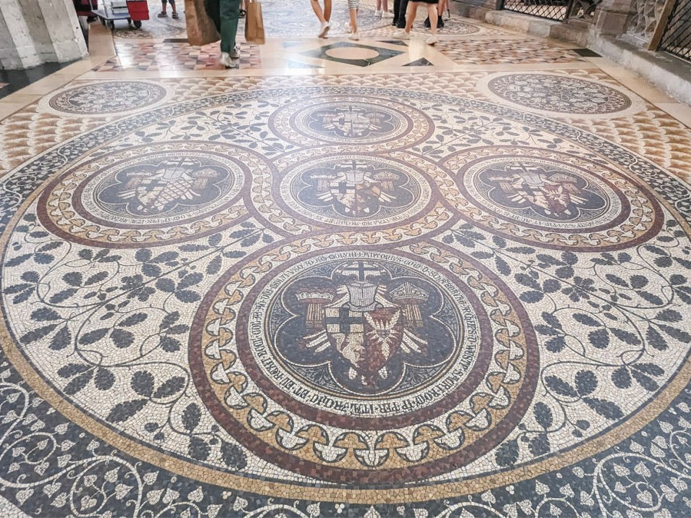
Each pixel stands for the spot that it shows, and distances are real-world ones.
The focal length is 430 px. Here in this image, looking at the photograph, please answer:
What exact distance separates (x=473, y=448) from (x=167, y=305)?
4.13ft

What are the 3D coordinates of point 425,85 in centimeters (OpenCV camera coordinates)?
(80, -173, 425)

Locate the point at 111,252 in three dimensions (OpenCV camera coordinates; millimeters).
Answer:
(-1094, -31, 2026)

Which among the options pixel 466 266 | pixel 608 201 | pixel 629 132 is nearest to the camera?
pixel 466 266

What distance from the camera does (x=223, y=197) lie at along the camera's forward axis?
2438 millimetres

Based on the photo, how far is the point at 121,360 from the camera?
5.01 feet

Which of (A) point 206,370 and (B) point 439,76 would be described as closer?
(A) point 206,370

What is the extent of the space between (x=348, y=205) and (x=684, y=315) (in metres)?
1.60

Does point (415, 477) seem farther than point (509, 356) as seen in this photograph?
No

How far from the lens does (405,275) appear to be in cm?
188

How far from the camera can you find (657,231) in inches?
85.6

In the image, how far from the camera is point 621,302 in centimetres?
177

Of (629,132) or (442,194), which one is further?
(629,132)

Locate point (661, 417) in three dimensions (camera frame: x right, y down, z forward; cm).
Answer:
(100, 50, 133)

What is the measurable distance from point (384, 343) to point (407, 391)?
0.72 ft

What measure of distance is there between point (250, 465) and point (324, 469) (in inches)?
8.4

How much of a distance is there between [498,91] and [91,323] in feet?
12.8

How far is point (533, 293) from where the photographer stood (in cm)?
180

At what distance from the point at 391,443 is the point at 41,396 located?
113 cm

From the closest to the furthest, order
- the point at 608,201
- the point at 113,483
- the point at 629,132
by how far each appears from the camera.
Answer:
the point at 113,483
the point at 608,201
the point at 629,132

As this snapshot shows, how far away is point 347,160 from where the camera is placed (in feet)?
9.27

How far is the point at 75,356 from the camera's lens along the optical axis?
1.54 metres

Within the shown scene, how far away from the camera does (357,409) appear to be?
136 cm
